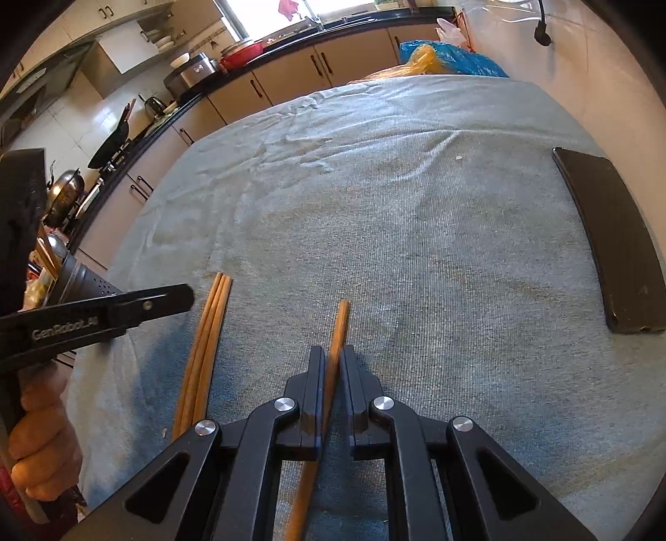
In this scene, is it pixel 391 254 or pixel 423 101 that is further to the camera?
pixel 423 101

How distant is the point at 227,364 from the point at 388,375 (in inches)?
3.98

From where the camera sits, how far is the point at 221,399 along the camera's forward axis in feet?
0.460

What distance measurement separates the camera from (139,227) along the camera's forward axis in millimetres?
337

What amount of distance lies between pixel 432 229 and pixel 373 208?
0.150ft

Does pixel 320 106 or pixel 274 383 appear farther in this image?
pixel 320 106

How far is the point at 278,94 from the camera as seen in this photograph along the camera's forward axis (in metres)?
1.107

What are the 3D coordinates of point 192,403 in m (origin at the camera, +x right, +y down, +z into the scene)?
(-0.091, 0.078, 0.141)

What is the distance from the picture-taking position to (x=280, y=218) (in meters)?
0.200

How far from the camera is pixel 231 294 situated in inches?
7.04

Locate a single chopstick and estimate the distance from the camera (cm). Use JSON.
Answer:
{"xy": [339, 329], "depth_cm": 13.4}

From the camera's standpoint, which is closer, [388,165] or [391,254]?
[391,254]

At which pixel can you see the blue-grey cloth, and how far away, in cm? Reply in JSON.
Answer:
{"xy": [375, 208], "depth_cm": 17.0}

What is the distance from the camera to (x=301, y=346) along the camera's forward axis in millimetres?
141

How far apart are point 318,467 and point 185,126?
1.542 meters

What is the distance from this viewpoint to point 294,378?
0.099 m

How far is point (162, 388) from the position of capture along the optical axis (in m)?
0.161

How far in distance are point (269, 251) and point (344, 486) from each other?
160 millimetres

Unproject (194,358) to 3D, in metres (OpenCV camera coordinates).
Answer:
(-0.095, 0.050, 0.159)

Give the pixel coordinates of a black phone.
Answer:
[608, 241]
